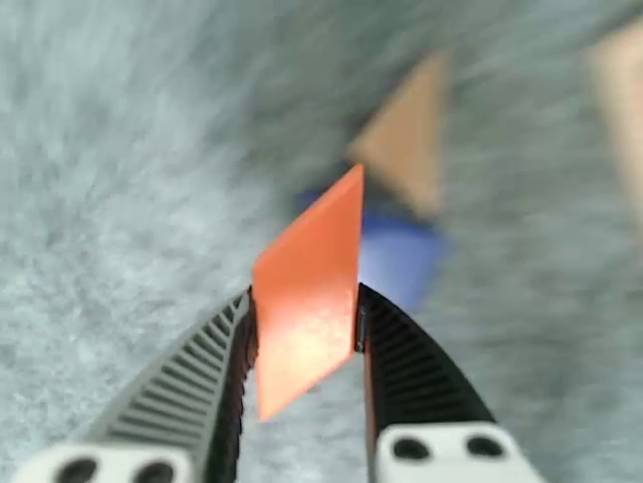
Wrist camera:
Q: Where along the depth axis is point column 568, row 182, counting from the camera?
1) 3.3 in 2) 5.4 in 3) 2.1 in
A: 2)
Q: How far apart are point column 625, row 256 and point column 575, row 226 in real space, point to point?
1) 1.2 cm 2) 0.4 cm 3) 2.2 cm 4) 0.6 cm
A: 3)
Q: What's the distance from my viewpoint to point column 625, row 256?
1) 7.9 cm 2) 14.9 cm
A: 2)
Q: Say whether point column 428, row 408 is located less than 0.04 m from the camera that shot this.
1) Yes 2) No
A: 2)
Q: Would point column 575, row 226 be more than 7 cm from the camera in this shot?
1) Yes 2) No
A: 1)
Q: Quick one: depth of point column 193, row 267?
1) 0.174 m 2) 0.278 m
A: 1)
